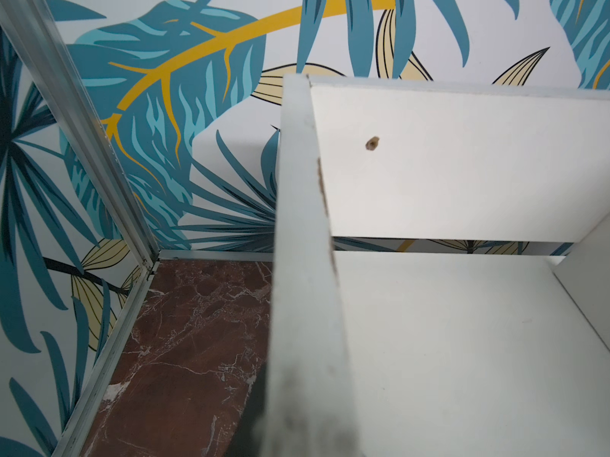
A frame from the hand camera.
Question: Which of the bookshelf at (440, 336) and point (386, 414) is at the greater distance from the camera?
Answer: the bookshelf at (440, 336)

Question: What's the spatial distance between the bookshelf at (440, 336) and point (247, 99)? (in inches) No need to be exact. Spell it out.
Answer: thirteen inches

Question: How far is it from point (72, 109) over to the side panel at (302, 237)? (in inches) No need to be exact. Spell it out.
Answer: sixteen inches

